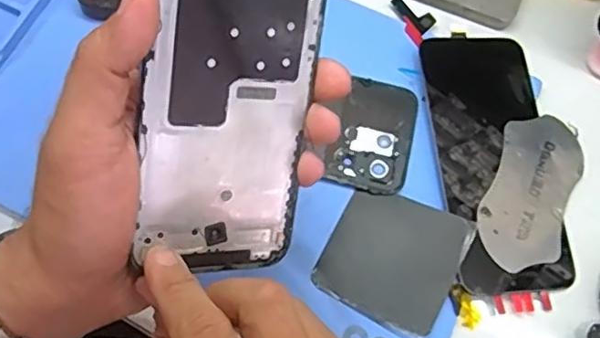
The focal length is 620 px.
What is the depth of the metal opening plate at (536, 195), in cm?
37.0
